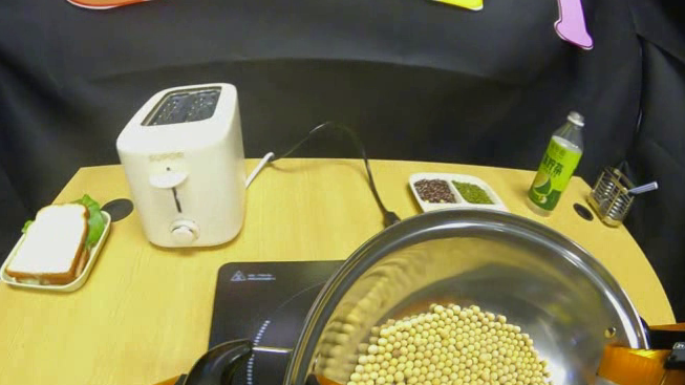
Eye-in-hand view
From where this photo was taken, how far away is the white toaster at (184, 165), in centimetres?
28.2 cm from the camera.
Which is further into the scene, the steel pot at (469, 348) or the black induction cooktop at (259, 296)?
Probably the black induction cooktop.
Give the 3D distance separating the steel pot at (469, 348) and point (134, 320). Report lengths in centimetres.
roughly 29.3 cm
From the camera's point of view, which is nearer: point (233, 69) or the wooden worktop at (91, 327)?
The wooden worktop at (91, 327) is closest.
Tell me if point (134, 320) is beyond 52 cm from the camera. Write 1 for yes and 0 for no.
0
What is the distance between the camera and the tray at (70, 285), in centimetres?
The tray at (70, 285) sits about 24.6 cm away.
